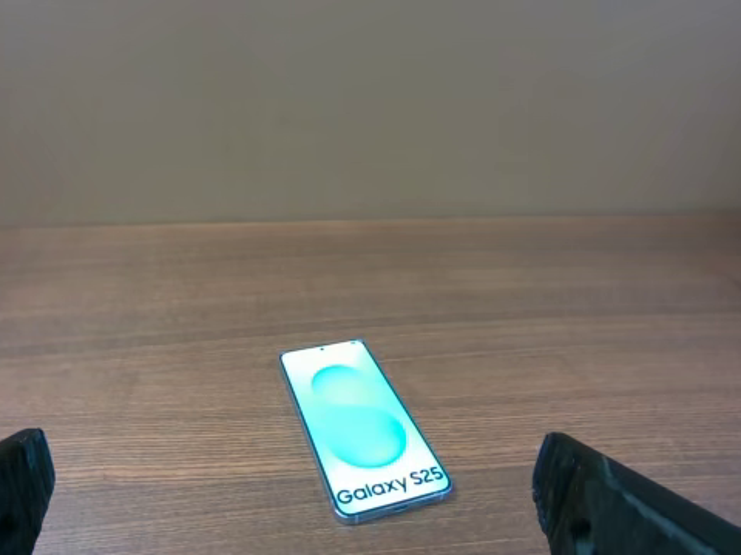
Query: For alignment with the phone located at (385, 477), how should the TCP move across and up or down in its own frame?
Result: Move the gripper 4.8 centimetres right and 15.5 centimetres down.
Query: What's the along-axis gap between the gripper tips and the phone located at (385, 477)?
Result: Estimated 13.6 centimetres.
